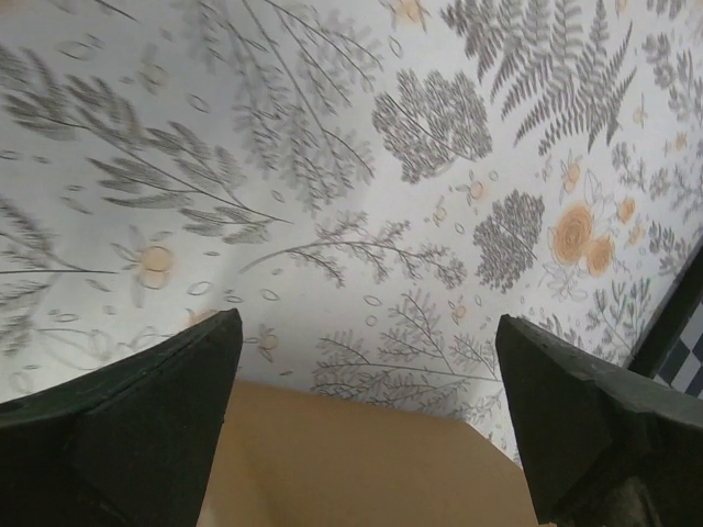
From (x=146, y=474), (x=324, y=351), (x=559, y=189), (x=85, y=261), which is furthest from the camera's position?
(x=559, y=189)

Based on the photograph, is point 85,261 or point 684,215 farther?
point 684,215

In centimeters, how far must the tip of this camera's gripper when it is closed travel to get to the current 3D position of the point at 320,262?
7.9

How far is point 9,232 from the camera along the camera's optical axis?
163 millimetres

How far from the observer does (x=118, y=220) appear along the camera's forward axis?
17.7cm

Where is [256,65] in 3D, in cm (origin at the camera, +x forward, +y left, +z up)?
(18.4, 3.6, 7.6)

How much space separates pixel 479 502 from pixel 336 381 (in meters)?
0.090

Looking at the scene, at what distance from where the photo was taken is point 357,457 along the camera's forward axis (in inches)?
7.70

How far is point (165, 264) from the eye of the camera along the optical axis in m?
0.190

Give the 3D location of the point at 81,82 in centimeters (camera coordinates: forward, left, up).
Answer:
(16.0, 8.9, 6.0)

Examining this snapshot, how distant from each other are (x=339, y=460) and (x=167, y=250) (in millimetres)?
107

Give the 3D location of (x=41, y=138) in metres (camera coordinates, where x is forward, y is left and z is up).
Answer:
(0.159, 0.102, 0.041)

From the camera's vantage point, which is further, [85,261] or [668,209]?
[668,209]

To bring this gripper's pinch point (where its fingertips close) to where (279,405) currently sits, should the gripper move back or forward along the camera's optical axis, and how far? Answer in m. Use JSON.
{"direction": "forward", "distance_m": 0.064}

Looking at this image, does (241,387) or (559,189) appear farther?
(559,189)

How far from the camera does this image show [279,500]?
0.487 ft

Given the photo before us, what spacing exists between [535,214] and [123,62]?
0.229m

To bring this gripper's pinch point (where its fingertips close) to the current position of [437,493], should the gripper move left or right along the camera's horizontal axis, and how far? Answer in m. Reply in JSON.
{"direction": "right", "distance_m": 0.031}

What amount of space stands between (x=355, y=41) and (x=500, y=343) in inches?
5.41

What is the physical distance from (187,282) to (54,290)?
4.6 cm

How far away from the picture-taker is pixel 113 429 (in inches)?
3.12

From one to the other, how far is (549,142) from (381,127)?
0.383ft

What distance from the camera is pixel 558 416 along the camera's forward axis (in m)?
0.098

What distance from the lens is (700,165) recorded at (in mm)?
362

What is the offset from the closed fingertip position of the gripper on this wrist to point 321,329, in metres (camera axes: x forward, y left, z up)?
(0.085, 0.020, -0.013)

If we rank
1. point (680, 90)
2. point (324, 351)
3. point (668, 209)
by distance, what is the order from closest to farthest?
point (324, 351) → point (680, 90) → point (668, 209)

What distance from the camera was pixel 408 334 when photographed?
0.263 meters
